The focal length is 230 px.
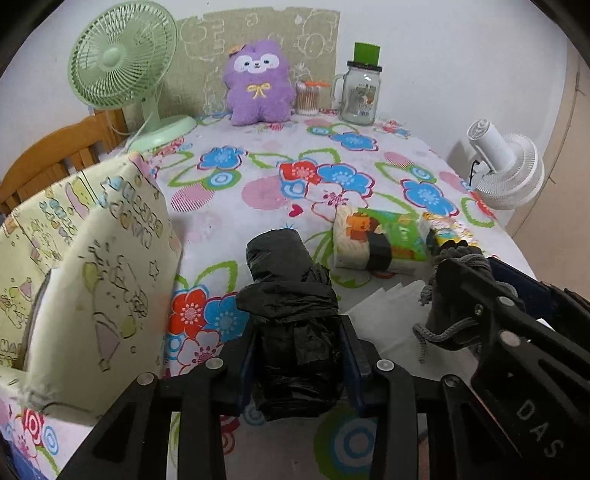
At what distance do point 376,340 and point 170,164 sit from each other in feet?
1.17

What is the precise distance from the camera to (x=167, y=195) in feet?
0.83

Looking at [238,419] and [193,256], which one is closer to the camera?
[238,419]

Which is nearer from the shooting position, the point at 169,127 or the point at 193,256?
the point at 193,256

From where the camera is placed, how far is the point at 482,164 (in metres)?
0.51

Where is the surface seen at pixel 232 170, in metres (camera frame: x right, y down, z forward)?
(-0.081, -0.091, 0.288)

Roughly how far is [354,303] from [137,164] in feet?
0.57

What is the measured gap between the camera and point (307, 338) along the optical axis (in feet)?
0.30

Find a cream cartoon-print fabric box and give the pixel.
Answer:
[70, 275]

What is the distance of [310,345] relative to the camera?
3.51 inches

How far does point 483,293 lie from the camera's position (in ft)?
0.24

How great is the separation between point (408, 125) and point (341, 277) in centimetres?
63.2

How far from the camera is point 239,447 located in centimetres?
9.0

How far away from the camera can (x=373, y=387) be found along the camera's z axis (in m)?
0.06

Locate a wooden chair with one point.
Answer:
[51,157]

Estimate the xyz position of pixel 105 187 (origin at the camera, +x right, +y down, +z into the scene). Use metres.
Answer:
(-0.097, -0.030, 0.089)

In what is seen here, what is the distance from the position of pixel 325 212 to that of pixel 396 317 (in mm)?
120

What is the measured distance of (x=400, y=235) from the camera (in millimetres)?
173

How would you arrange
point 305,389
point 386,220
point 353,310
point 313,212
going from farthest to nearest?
point 313,212
point 386,220
point 353,310
point 305,389
